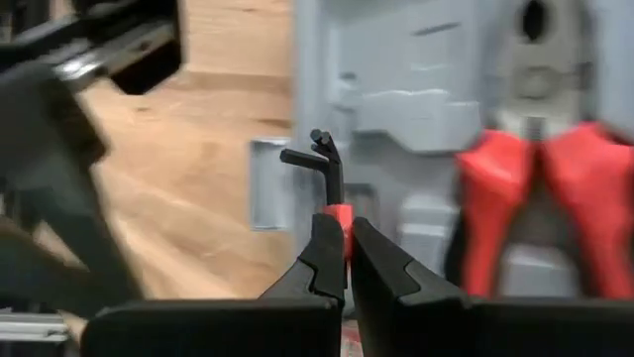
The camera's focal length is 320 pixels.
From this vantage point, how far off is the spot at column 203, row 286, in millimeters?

212 millimeters

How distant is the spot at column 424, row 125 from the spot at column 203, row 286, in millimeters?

174 millimeters

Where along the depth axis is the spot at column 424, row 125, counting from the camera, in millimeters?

115 millimeters

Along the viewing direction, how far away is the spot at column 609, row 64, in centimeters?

8.8 centimeters

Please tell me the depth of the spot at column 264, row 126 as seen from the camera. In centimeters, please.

18.1 centimeters

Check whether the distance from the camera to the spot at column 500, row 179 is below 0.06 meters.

No

